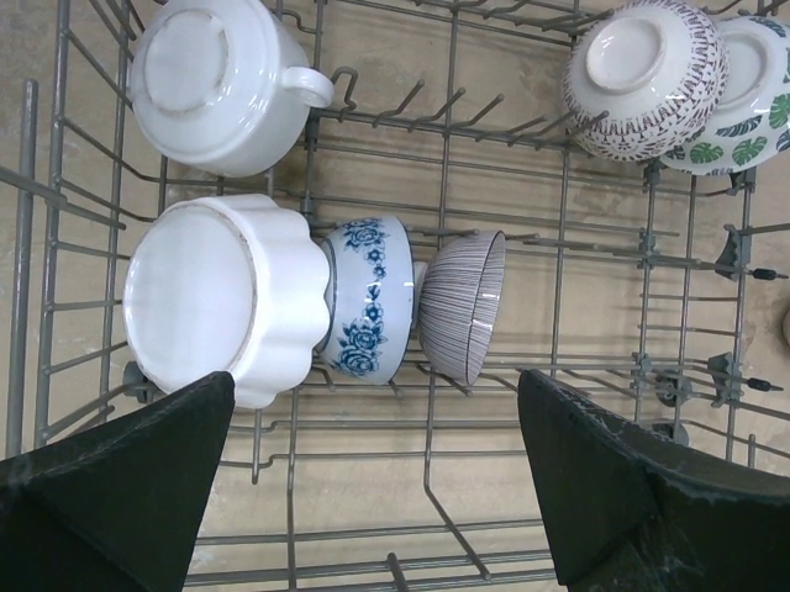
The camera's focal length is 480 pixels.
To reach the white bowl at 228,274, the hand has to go left.
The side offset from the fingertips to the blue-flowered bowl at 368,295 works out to ten millimetres to the left.
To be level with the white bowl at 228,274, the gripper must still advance one hundred eight millimetres.
